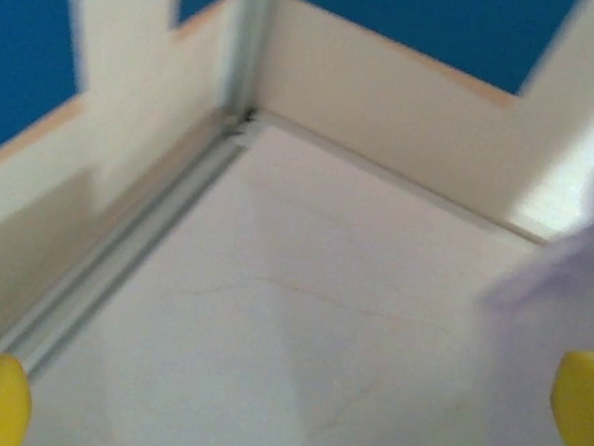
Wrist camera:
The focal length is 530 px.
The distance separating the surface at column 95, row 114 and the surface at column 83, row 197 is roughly 0.078m.
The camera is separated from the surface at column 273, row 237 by 0.484m.
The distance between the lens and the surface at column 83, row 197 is 0.425m.
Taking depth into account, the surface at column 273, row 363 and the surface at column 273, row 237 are 0.121m apart.
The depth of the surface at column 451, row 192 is 0.587m.
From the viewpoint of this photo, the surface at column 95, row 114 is 0.382m away.
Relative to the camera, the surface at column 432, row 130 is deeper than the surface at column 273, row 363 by 0.141m.
